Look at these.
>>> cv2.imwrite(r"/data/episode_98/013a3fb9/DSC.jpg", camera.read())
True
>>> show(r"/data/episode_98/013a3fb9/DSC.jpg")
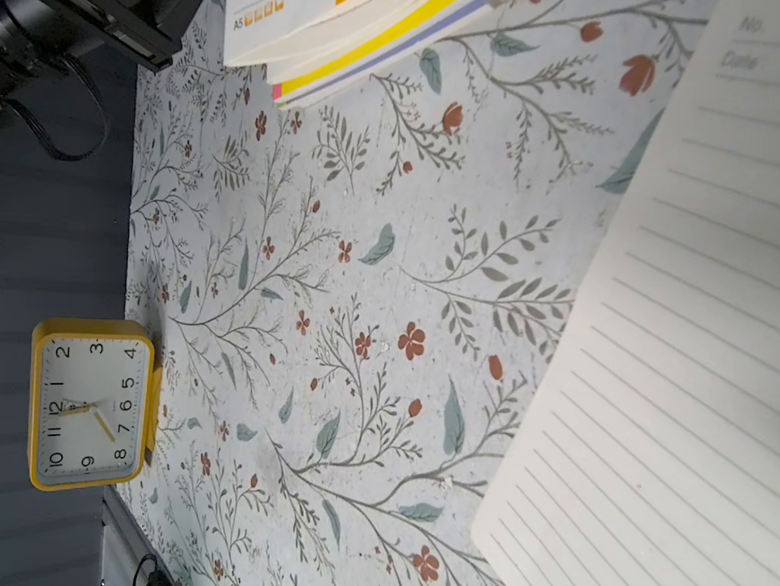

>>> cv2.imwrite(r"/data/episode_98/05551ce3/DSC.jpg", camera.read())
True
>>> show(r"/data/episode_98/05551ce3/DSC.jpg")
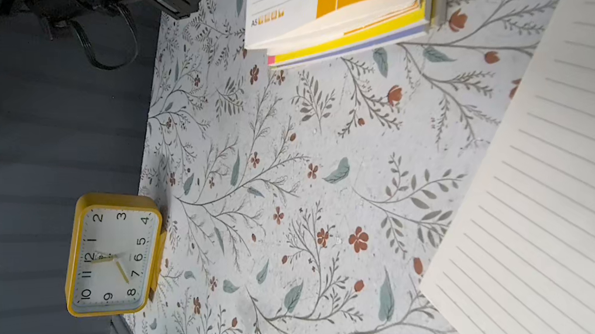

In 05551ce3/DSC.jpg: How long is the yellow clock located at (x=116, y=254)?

15.5 centimeters.

